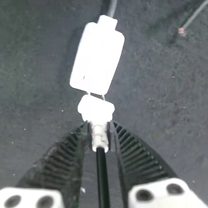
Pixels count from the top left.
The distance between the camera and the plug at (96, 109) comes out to fourteen centimetres.
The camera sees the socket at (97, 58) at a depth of fourteen centimetres.
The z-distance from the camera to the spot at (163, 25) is fifteen centimetres.
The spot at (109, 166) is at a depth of twenty-three centimetres.
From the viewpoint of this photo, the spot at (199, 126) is twenty-one centimetres away.
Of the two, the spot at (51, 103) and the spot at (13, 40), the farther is the spot at (51, 103).
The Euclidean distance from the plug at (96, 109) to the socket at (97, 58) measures four centimetres.
